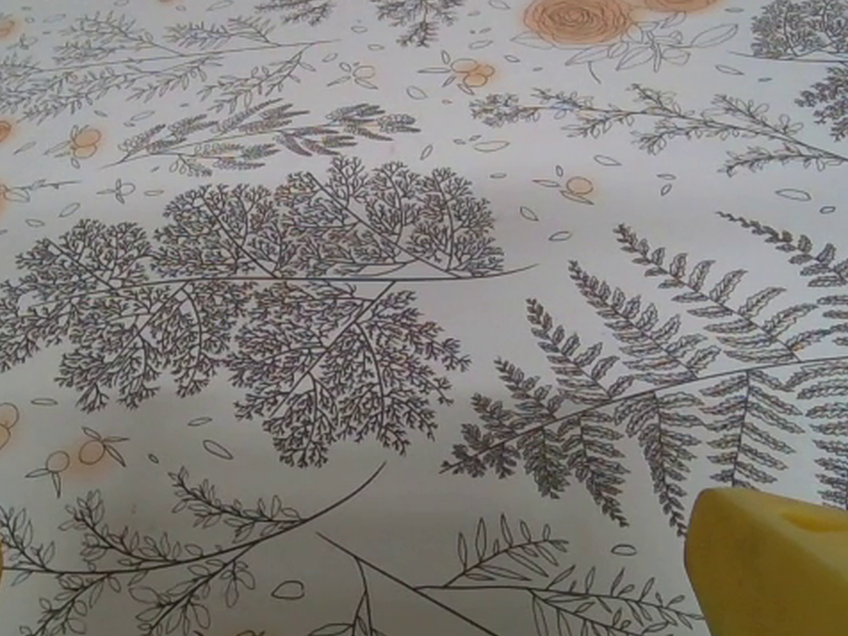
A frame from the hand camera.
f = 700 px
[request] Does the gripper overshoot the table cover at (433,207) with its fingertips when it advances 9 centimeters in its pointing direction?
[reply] no
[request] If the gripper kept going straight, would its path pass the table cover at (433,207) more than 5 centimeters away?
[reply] no
